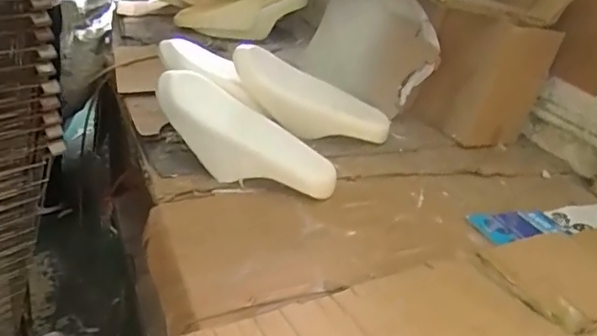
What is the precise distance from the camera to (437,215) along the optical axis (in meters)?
1.22

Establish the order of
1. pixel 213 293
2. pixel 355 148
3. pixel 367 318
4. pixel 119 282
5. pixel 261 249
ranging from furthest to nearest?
pixel 119 282, pixel 355 148, pixel 261 249, pixel 213 293, pixel 367 318

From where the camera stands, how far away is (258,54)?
4.690ft

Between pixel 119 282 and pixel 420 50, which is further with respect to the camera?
pixel 119 282

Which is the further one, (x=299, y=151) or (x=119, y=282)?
(x=119, y=282)

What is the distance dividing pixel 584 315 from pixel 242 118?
2.594ft

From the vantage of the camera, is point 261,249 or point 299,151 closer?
point 261,249

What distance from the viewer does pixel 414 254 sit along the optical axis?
41.82 inches

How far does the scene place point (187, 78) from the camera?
1.22 m

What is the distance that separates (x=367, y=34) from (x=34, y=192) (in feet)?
3.71

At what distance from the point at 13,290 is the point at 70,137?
154.0 cm

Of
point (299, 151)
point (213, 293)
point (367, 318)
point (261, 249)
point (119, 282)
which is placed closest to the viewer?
point (367, 318)

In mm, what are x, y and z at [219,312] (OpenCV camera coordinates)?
(-129, 235, 862)

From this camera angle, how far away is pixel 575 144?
5.087ft

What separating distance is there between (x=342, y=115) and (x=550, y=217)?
588 mm

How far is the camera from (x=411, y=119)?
1631mm

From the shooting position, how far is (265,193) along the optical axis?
1200 millimetres

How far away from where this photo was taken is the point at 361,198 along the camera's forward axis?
1237mm

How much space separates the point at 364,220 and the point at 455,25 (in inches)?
27.22

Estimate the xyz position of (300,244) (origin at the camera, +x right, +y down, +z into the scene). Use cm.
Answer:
(0.4, 14.9, 104.2)

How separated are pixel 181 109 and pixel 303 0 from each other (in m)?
1.14

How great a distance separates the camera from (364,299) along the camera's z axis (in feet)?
2.86

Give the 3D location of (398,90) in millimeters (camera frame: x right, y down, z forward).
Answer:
(301, -235, 1608)
